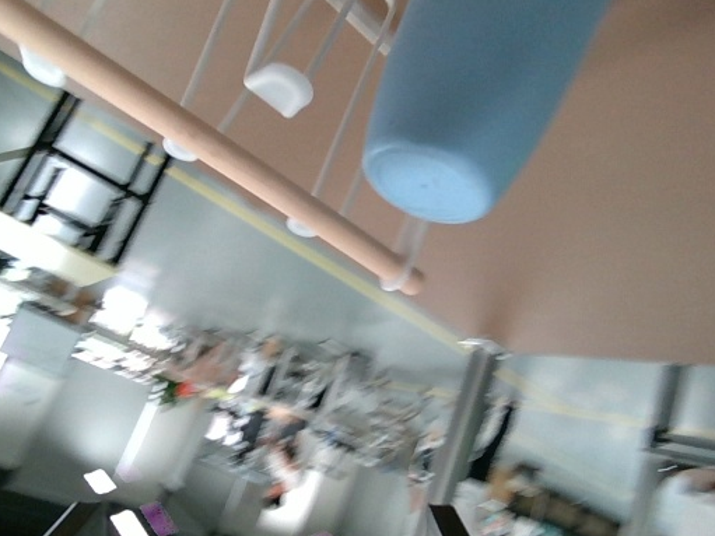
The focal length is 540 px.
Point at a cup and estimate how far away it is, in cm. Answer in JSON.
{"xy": [487, 84], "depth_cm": 20.4}
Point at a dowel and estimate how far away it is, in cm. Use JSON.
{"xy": [174, 135], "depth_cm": 21.3}
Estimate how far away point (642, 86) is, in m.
0.311
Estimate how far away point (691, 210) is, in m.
0.398
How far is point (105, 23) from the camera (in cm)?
44.9
